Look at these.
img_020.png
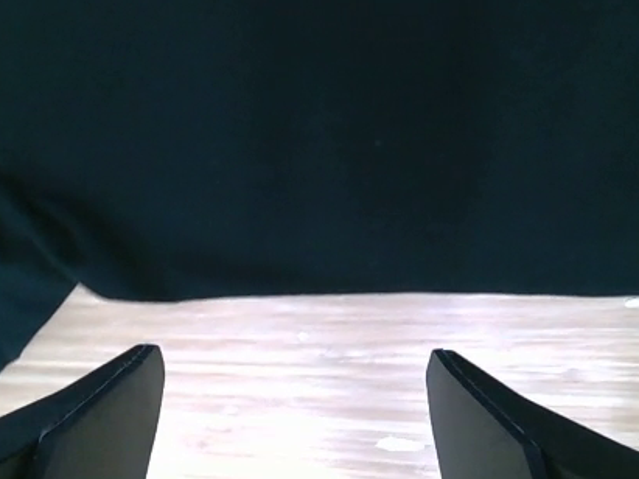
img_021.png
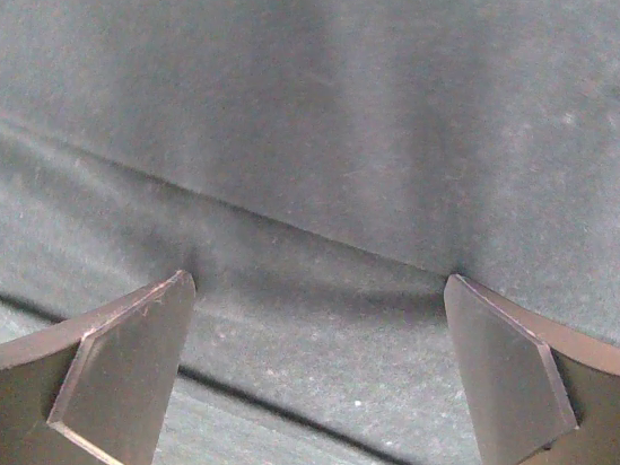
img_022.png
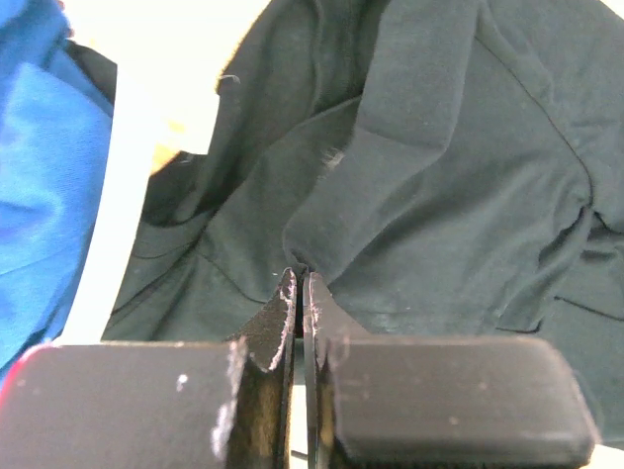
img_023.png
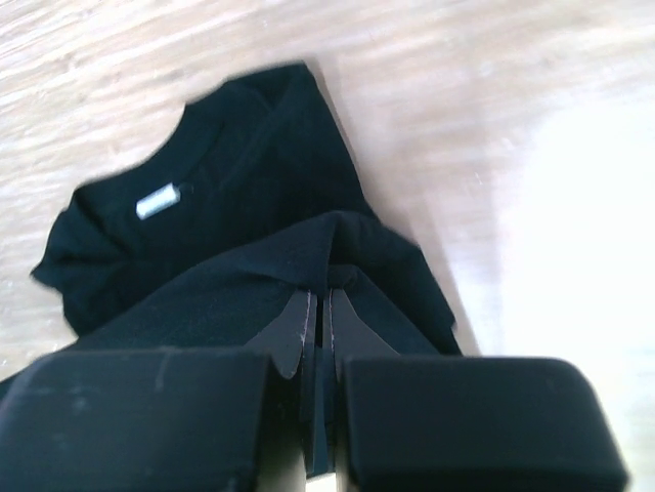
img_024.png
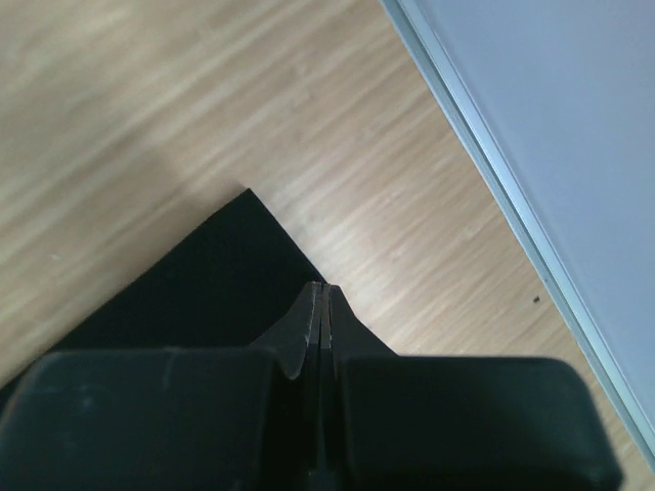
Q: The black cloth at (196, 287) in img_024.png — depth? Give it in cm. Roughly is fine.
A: roughly 17 centimeters
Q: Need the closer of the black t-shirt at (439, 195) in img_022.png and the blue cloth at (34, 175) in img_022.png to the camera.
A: the blue cloth
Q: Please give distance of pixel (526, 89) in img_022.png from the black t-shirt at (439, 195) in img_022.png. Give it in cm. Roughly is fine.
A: roughly 8 centimeters
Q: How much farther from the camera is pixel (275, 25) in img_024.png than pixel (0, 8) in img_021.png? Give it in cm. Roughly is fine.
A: 5 centimeters
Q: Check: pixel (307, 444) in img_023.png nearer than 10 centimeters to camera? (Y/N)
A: Y
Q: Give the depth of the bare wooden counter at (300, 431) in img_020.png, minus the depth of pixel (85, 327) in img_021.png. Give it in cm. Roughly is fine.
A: 16 centimeters
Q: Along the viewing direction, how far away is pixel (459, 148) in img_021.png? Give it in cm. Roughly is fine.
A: roughly 12 centimeters
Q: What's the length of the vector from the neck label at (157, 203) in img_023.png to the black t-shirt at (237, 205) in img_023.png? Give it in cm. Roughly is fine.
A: roughly 7 centimeters
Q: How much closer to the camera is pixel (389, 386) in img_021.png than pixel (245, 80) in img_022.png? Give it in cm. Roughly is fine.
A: 5 centimeters
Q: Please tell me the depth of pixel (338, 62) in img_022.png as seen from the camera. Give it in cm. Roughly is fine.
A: roughly 22 centimeters
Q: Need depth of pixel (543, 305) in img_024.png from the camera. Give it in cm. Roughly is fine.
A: roughly 23 centimeters
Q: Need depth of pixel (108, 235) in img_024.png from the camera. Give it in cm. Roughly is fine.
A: roughly 16 centimeters
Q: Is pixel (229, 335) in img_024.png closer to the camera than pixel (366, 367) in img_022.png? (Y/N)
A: N
